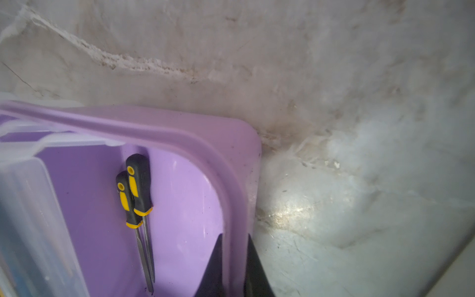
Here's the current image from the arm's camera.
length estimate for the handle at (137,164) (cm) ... 6.2
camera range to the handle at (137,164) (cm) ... 14.8
